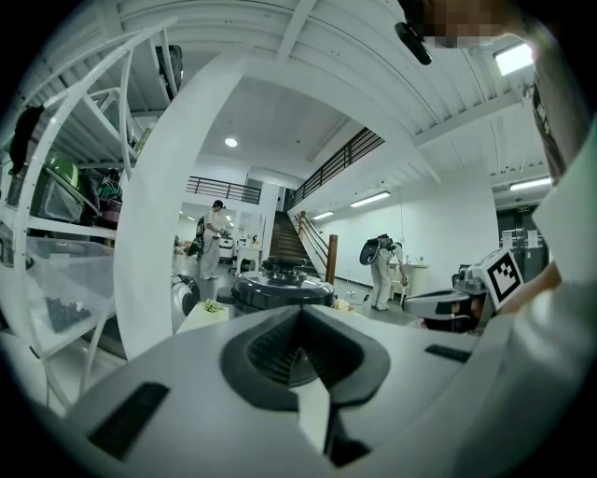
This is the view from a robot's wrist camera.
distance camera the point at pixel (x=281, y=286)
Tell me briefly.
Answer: Maybe 0.25 m.
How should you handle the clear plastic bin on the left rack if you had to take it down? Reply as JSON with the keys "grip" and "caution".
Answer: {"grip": "hold it by the rim or support it from below on both sides", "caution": "keep it level so the things inside don't shift or spill, and avoid hitting the rack's posts"}
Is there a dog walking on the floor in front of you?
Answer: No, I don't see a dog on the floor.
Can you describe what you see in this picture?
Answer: A fisheye view over a gripper shows a bright white room with a staircase, a shelving rack on the left, a dark rounded lidded object just ahead, and people standing further back.
